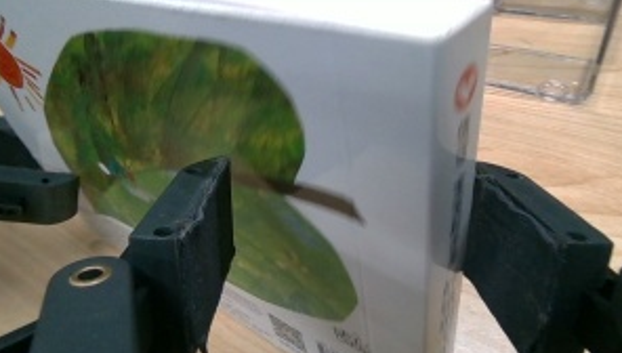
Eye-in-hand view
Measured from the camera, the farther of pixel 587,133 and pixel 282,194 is pixel 587,133.
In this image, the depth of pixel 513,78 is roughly 10.6 inches.
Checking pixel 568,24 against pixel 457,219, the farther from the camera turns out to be pixel 568,24.
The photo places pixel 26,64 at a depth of 6.2 inches.
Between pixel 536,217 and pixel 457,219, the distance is 0.5 inches.
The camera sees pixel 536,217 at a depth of 3.0 inches.
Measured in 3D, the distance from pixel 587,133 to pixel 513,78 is 2.3 inches.
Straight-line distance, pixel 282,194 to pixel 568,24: 11.7 inches.
